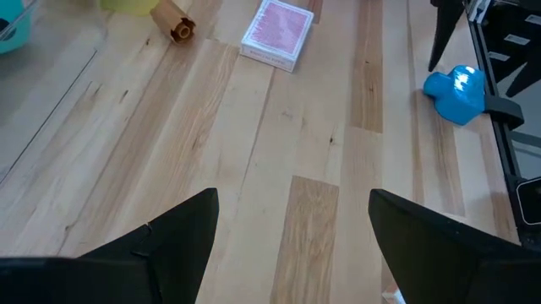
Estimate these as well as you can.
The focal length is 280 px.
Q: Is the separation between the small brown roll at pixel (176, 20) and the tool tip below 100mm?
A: No.
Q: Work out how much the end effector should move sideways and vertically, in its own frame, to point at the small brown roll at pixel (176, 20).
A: Left 114mm / up 91mm.
